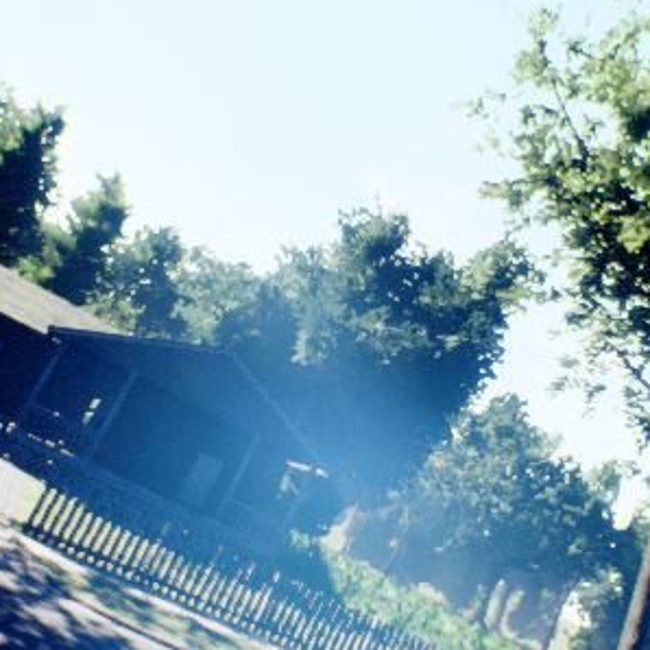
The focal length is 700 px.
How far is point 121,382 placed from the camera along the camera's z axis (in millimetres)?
28636

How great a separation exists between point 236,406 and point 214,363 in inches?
69.9

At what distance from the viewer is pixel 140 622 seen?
32.4 ft

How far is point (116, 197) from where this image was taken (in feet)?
222

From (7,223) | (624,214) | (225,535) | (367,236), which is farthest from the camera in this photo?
(7,223)

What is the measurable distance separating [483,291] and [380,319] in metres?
7.01

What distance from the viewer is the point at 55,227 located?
65.4m

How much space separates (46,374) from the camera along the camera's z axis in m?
23.0

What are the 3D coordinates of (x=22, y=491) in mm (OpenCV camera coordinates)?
(-7739, 4320, 17541)

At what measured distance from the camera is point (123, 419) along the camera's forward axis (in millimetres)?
28511

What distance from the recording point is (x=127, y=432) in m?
28.5

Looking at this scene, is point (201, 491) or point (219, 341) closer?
point (201, 491)

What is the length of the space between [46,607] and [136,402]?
2049cm

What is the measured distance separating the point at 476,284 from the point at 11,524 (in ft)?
114

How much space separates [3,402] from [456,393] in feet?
83.7

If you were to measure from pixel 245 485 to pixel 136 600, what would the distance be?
1921cm

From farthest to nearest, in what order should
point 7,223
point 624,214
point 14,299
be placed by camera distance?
point 7,223 → point 14,299 → point 624,214

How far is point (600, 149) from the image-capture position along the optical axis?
20.5m

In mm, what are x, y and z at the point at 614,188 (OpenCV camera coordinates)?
(8462, -3912, 20863)

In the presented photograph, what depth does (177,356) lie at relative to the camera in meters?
24.6

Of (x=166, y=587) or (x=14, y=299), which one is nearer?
(x=166, y=587)

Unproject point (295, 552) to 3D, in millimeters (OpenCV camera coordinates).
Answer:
(-1518, 11710, 34799)

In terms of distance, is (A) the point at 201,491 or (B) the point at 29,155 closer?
(A) the point at 201,491
